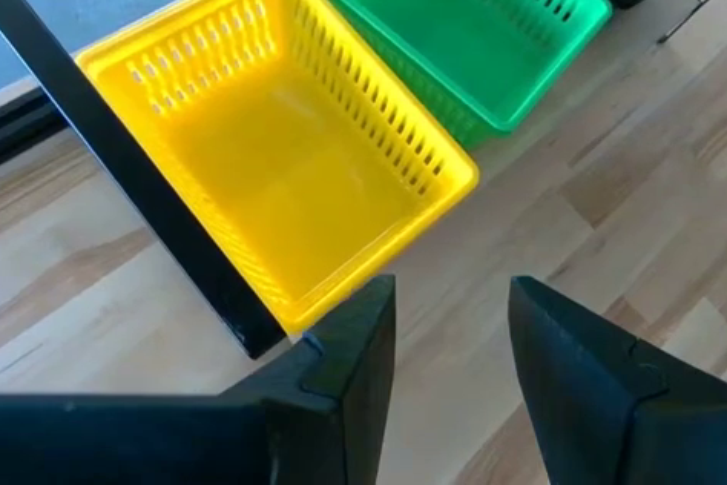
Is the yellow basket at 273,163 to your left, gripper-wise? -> Yes
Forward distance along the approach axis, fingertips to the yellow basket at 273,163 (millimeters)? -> About 171 mm
